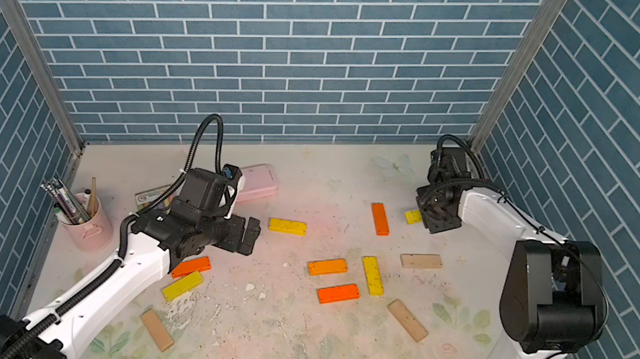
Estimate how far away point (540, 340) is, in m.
0.503
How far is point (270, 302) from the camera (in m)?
0.926
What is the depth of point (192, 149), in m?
0.638
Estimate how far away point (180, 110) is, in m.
1.188
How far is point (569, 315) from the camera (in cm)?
50.3
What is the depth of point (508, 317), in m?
0.538
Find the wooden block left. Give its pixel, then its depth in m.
(160, 335), 0.877 m
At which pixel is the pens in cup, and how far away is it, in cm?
(73, 210), 94.3 cm
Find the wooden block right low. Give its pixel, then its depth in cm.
(415, 329), 88.4 cm
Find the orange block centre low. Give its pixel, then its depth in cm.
(341, 292), 94.5 cm
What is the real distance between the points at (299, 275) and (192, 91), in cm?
56.3
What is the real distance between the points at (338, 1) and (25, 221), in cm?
89.5
